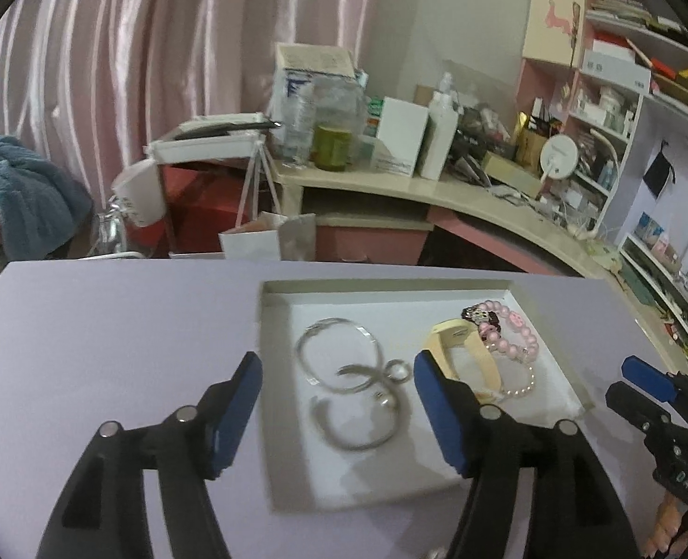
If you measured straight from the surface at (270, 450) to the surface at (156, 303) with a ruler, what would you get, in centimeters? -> They're about 17.8 centimeters apart.
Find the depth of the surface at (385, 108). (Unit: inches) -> About 22.7 inches.
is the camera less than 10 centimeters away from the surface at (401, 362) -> no
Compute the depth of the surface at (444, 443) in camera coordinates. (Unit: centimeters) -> Its depth is about 7.4 centimeters.
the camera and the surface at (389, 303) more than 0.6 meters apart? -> no
